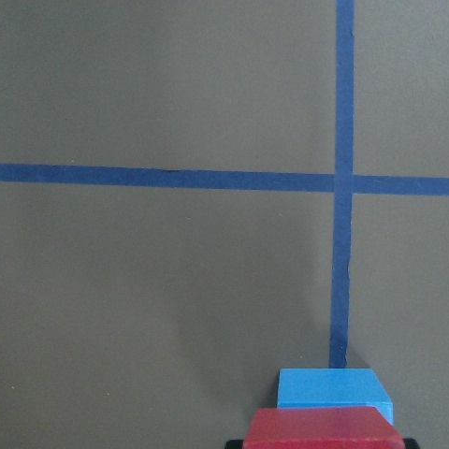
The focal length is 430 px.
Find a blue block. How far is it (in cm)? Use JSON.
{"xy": [305, 387], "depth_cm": 21.0}
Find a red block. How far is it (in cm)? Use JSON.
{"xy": [334, 427], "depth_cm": 15.0}
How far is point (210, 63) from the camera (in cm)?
23.8
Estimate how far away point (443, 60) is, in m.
0.239
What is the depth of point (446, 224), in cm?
23.8
